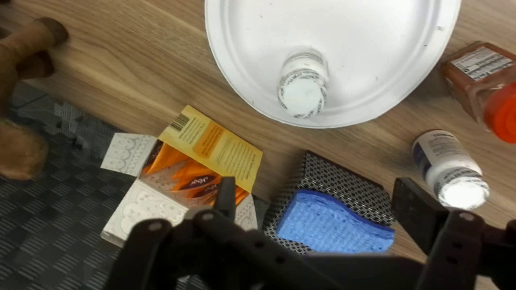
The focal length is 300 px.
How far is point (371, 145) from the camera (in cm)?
34.5
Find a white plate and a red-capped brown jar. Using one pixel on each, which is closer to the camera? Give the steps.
White plate: at (380, 38), depth: about 28.1 cm
Red-capped brown jar: at (479, 69), depth: about 23.5 cm
Compare the depths: 23.5 < 28.1
Answer: red-capped brown jar
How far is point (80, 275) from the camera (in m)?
0.387
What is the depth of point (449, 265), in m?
0.082
